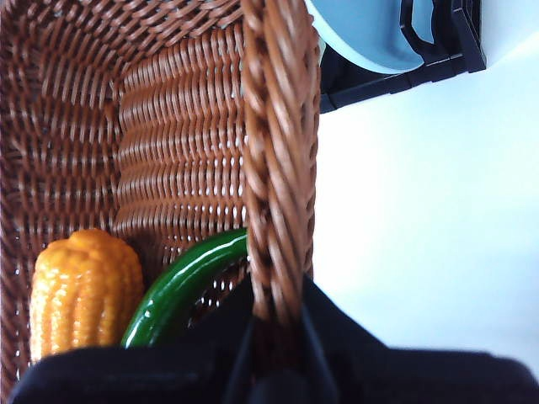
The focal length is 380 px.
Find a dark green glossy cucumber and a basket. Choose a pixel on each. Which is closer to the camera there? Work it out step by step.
Dark green glossy cucumber: at (181, 286), depth ≈ 14.9 cm
Basket: at (278, 143), depth ≈ 9.6 cm
Depths: 9.6 < 14.9
Closer: basket
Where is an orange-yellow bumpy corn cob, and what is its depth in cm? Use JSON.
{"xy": [84, 290], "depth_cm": 17.5}
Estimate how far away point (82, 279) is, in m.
0.17
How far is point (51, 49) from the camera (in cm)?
22.2
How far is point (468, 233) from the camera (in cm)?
32.6
